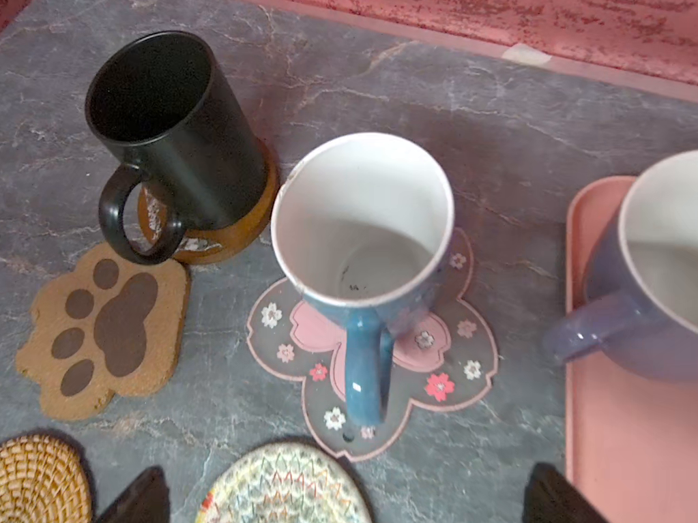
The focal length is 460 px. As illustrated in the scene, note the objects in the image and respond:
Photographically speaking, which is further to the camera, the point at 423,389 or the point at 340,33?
the point at 340,33

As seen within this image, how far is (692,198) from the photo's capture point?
22.3 cm

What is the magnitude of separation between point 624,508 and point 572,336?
9.7cm

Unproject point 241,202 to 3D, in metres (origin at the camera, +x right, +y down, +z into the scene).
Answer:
(-0.075, -0.040, 0.318)

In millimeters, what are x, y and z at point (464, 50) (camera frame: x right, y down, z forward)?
(96, -166, 377)

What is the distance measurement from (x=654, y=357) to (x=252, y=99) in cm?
32.8

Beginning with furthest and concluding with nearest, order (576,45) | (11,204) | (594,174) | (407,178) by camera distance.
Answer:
(11,204) → (576,45) → (594,174) → (407,178)

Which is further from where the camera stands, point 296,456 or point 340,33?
point 340,33

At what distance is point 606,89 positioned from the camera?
334 millimetres

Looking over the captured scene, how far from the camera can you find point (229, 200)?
0.309 metres

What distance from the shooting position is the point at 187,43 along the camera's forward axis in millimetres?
274

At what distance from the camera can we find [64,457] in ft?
0.946

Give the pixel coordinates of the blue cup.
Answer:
(361, 232)

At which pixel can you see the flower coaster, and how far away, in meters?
(443, 376), 0.273 meters

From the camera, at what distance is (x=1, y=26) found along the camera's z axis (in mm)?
536

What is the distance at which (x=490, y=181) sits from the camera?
32.1 cm

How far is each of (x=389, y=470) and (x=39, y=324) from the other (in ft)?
0.854

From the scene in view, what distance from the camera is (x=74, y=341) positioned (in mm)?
317

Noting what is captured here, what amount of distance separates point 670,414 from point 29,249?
44.6 cm
